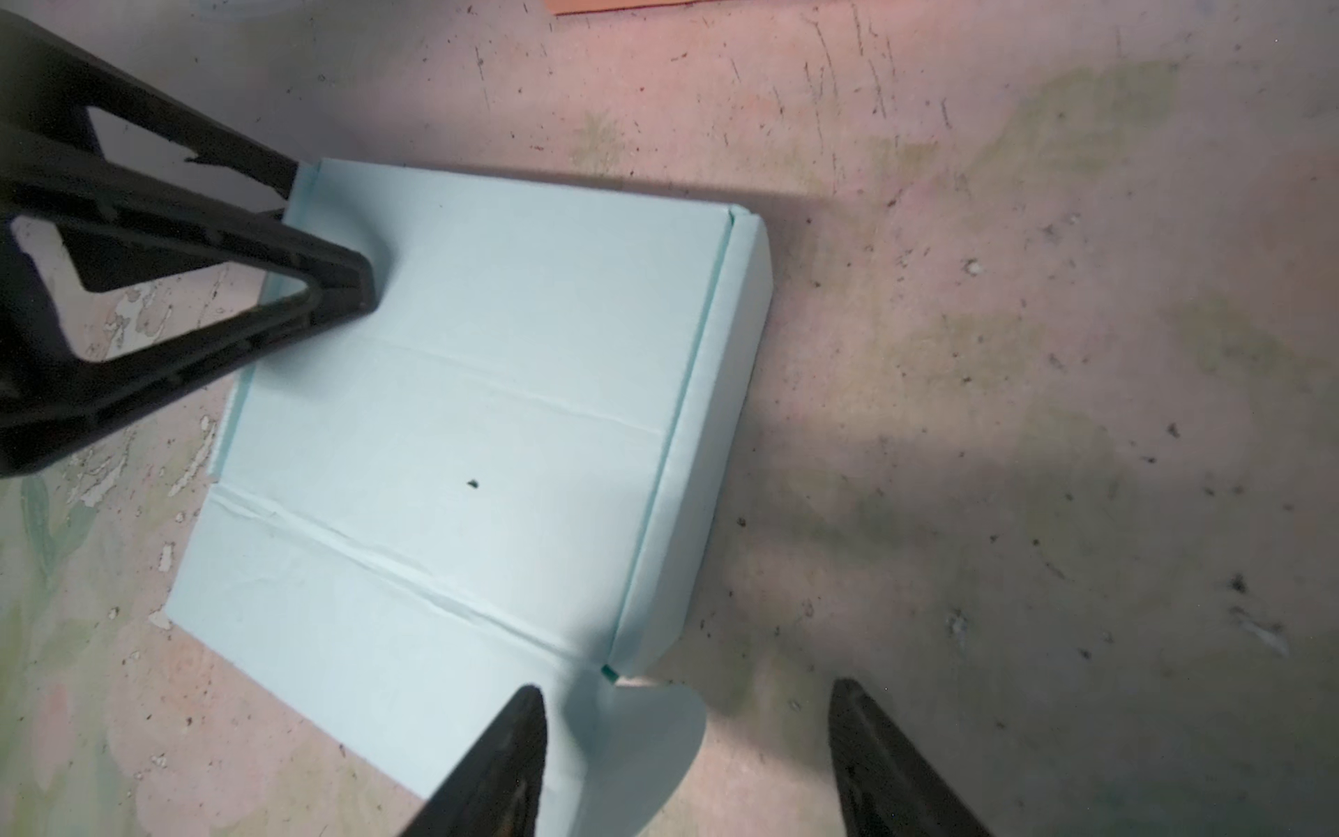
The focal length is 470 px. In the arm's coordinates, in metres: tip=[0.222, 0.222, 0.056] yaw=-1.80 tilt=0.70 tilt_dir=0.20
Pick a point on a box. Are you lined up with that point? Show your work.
Box: at (492, 405)
Going straight down, the gripper lands at: (728, 650)
Error right in the picture ~ -0.049 m
Error up in the picture ~ 0.061 m
Picture right, in the arm's axes = (cos(yaw), sin(yaw)) = (cos(-1.80), sin(-1.80)) = (-0.227, -0.974)
Picture up, in the arm's axes = (-sin(yaw), cos(yaw)) = (0.974, -0.227)
Move = error right * picture right + error up * picture up = -0.049 * (-0.227, -0.974) + 0.061 * (0.974, -0.227) = (0.071, 0.034) m
Target = tip + move = (0.222, 0.222) + (0.071, 0.034) = (0.293, 0.256) m
Distance to move = sqrt(0.071**2 + 0.034**2) = 0.079 m
Lined up (within 0.02 m)? 0.079 >= 0.02, so no
